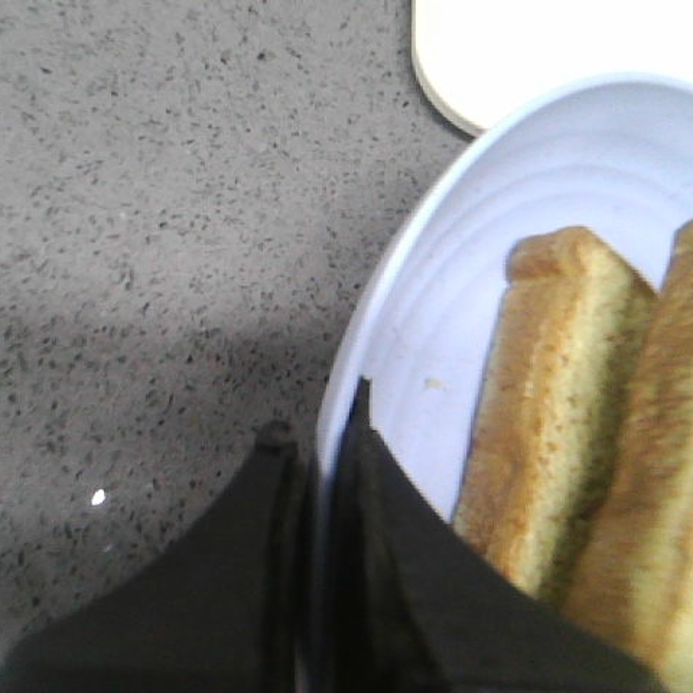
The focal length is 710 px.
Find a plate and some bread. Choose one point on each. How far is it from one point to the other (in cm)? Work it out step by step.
Plate: at (622, 155), depth: about 19.4 cm
Bread: at (575, 311), depth: about 18.0 cm
Gap across the image: about 4.6 cm
Depth gap = 19.4 - 18.0 = 1.4 cm
Distance = sqrt(gap across the image^2 + depth gap^2) = sqrt(4.6^2 + 1.4^2) = 4.8 cm
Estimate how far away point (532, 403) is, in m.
0.17
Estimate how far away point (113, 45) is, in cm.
23.0
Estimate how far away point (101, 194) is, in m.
0.21
